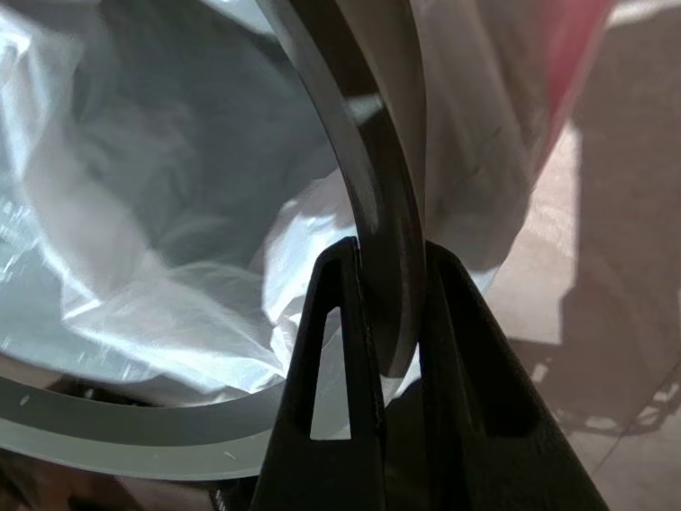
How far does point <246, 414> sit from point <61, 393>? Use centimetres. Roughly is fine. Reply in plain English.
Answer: That's roughly 8 centimetres.
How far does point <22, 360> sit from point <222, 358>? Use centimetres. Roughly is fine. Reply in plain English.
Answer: That's roughly 9 centimetres.
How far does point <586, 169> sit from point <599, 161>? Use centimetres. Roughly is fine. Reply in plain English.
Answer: That's roughly 1 centimetre.
